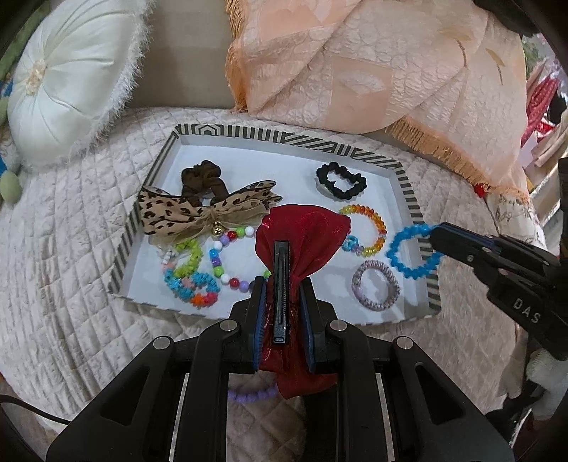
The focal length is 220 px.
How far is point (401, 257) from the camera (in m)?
0.25
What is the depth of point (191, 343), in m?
0.07
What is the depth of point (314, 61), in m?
0.27
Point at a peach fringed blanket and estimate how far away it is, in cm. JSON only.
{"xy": [342, 69], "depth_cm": 27.1}
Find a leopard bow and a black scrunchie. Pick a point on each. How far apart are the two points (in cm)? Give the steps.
Leopard bow: pixel (166, 215), depth ≈ 18.3 cm
Black scrunchie: pixel (359, 183), depth ≈ 27.4 cm
Difference in the image plane ≈ 21.6 cm
Depth difference = 27.4 - 18.3 = 9.1 cm
Straight-line distance = √(difference in the image plane² + depth difference²) = √(21.6² + 9.1²) = 23.4 cm
